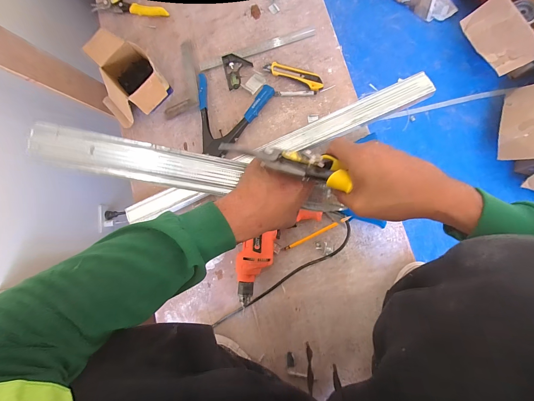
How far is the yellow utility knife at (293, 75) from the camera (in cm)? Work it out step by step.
Edge pixels: (266, 64), (323, 87)
True size across the view ≈ 14.8 cm
Size in the image = √((323 − 266)² + (87 − 64)²) = 61 px
Focal length ≈ 250 px
Distance = focal length × true size / size in the image = 250 × 14.8 / 61 = 60.7 cm
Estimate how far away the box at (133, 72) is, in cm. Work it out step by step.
Edge pixels: (92, 36), (152, 111)
True size across the view ≈ 23.3 cm
Size in the image = √((152 − 92)² + (111 − 36)²) = 96 px
Distance = focal length × true size / size in the image = 250 × 23.3 / 96 = 60.7 cm
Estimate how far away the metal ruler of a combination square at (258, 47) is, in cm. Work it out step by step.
Edge pixels: (199, 68), (315, 30)
True size across the view ≈ 30.3 cm
Size in the image = √((315 − 199)² + (68 − 30)²) = 122 px
Distance = focal length × true size / size in the image = 250 × 30.3 / 122 = 62.1 cm
